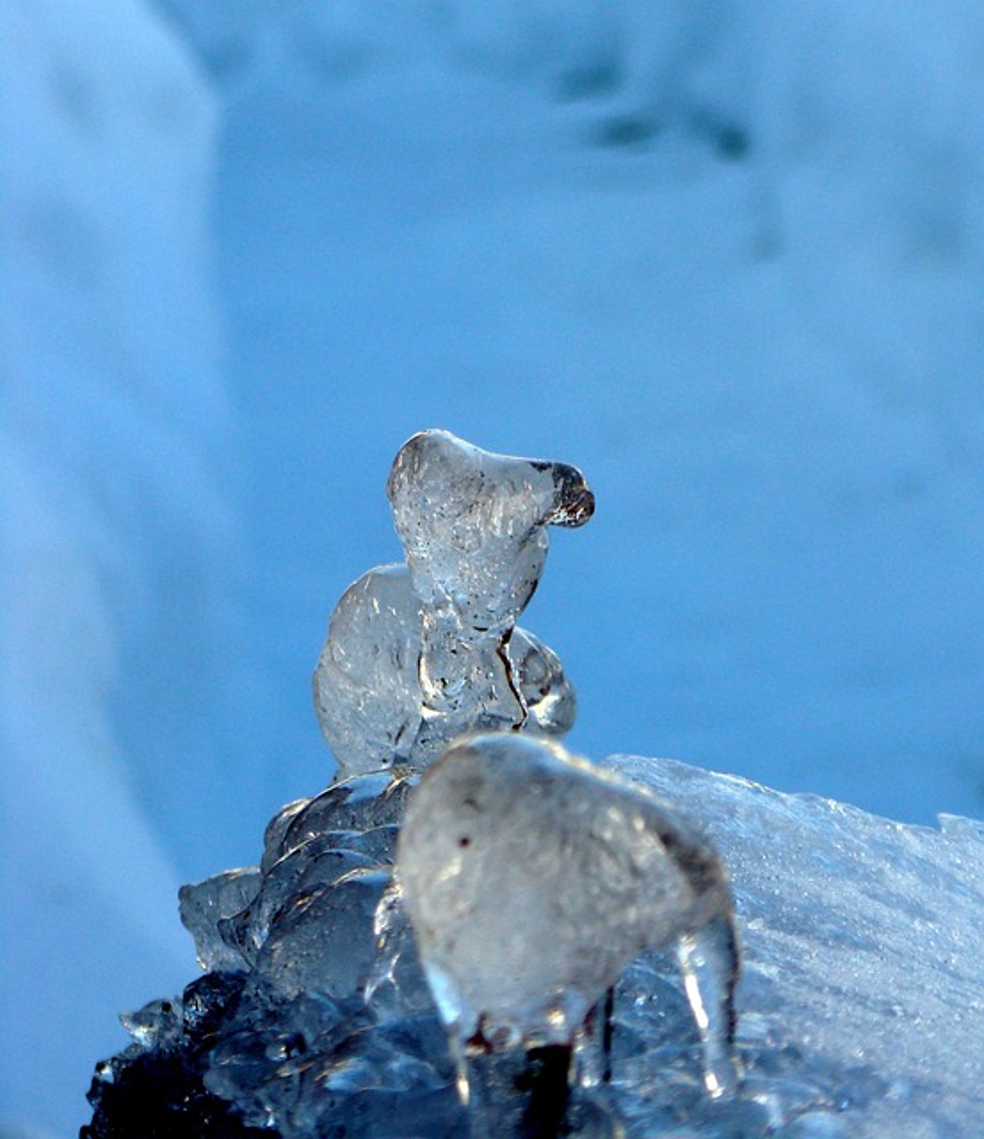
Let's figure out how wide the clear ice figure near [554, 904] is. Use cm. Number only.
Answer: 4.5
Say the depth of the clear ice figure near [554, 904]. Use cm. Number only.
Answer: 35.6
